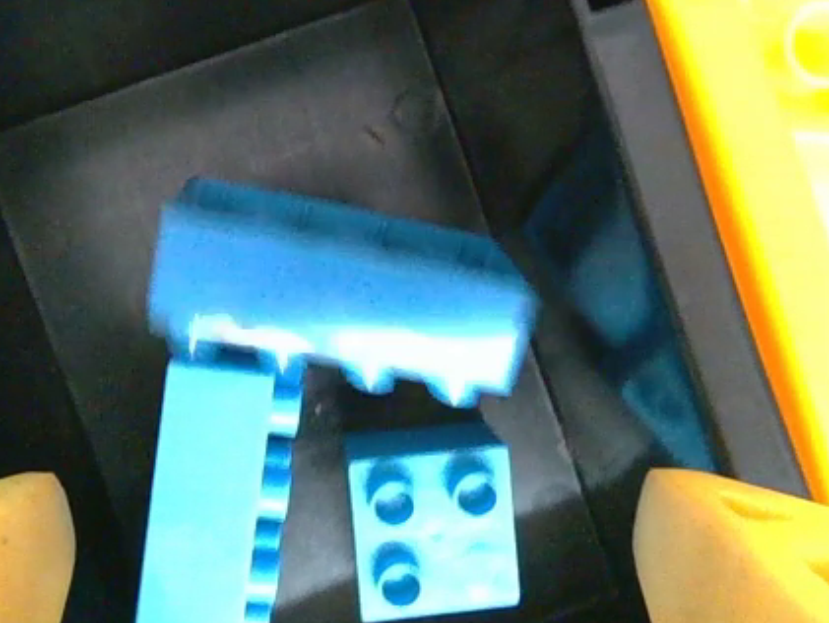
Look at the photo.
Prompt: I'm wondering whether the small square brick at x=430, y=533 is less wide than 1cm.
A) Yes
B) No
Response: B) No

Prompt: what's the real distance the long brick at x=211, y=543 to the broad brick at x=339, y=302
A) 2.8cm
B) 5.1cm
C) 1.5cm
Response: B) 5.1cm

